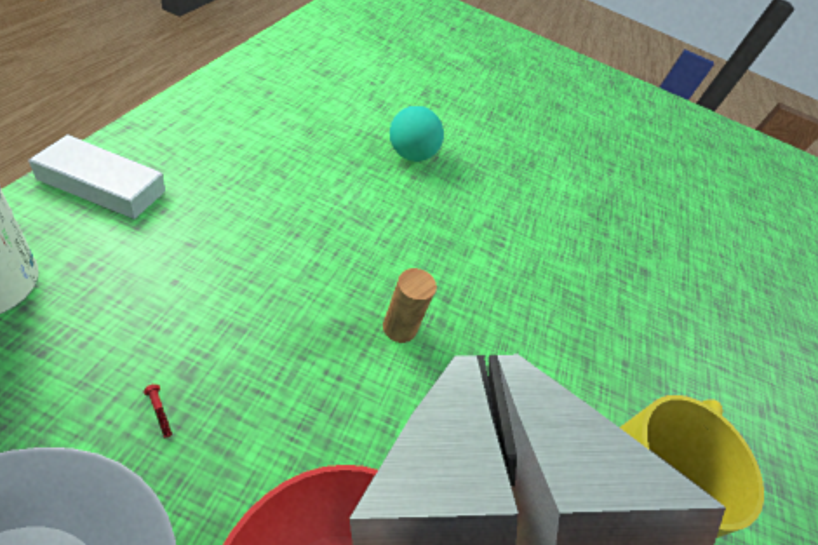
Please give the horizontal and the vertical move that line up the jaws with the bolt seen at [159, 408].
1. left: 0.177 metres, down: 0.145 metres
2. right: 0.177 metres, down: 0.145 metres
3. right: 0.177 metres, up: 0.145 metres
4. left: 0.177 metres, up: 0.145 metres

1

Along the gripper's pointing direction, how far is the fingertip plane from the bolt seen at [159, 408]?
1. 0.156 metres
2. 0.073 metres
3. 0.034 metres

1

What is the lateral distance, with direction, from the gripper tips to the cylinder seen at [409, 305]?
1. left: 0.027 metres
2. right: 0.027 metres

1

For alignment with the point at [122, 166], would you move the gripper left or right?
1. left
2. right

1

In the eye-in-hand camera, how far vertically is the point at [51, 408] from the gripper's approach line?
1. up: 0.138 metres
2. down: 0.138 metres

2

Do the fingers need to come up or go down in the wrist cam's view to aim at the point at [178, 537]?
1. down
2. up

1

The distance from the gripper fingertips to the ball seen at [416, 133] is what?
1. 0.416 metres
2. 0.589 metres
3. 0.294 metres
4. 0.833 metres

1

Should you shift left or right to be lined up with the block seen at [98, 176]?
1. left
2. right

1

